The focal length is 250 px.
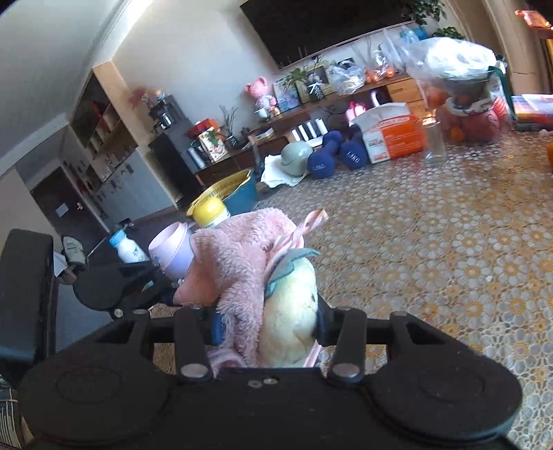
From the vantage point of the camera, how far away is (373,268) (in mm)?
299

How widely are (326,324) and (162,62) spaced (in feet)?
10.091

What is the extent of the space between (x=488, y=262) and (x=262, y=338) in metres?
0.262

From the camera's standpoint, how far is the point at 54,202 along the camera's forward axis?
138.07 inches

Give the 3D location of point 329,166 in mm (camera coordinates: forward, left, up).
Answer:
(544, -127, 152)

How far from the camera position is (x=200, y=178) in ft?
8.717

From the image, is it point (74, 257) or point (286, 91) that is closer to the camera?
point (286, 91)

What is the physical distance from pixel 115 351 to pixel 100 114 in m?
4.012

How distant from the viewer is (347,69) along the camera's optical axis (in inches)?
53.90

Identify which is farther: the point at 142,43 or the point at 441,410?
the point at 142,43

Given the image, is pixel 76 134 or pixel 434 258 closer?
pixel 434 258

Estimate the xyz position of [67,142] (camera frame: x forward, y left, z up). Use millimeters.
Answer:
(3528, 3893, 1775)

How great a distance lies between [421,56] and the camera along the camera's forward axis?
0.331 m

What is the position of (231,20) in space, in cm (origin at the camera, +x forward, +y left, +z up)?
(163.9, 34.8, 186.3)

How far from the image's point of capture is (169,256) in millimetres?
465

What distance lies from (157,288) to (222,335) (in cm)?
12.9

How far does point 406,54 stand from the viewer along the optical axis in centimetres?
35.6

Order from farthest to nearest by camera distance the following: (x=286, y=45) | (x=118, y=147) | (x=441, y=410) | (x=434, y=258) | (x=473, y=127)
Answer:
1. (x=118, y=147)
2. (x=286, y=45)
3. (x=473, y=127)
4. (x=434, y=258)
5. (x=441, y=410)

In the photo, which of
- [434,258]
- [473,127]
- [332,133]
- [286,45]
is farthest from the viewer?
[286,45]

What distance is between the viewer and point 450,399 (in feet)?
0.122

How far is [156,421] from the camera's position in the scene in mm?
37

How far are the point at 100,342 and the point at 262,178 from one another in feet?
1.928

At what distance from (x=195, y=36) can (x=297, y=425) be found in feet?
9.048
